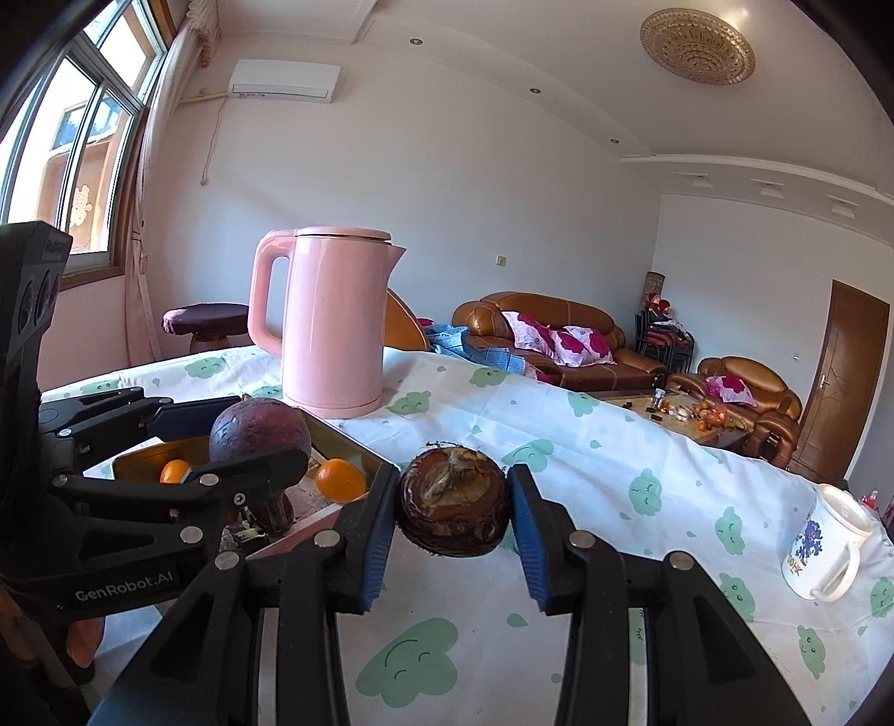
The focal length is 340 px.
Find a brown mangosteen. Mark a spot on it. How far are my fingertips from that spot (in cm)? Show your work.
Where the fingertips would meet: pixel (454, 479), depth: about 12.9 cm
Brown mangosteen: pixel (454, 506), depth: about 9.9 cm
Ahead = object depth - fingertip depth = 9.9 - 12.9 = -3.0 cm
Right of the fingertips: about 0.0 cm
Down from the fingertips: about 0.0 cm
Distance = sqrt(ahead^2 + right^2 + down^2) = sqrt((-3.0)^2 + 0.0^2 + 0.0^2) = 3.0 cm
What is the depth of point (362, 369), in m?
0.411
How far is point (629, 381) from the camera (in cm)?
272.5
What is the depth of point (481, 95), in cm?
221.0
